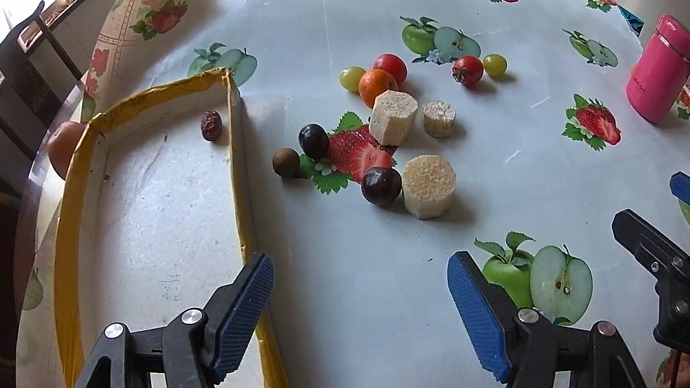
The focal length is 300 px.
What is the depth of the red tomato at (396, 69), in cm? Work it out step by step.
Physical size ≈ 3.2 cm
Edge pixels: (377, 58), (407, 76)
Size in the image = √((407 − 377)² + (76 − 58)²) = 35 px
Depth = focal length × physical size ÷ size in the image = 300 × 3.2 ÷ 35 = 27.4 cm
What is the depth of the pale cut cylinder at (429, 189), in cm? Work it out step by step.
Physical size ≈ 4.3 cm
Edge pixels: (429, 155), (429, 218)
Size in the image = 218 − 155 = 63 px
Depth = focal length × physical size ÷ size in the image = 300 × 4.3 ÷ 63 = 20.5 cm
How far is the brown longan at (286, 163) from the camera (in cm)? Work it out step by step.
Physical size ≈ 2.3 cm
Edge pixels: (286, 147), (286, 178)
Size in the image = 178 − 147 = 31 px
Depth = focal length × physical size ÷ size in the image = 300 × 2.3 ÷ 31 = 22.3 cm
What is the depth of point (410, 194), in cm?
18.6
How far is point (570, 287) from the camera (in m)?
0.16
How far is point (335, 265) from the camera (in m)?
0.19
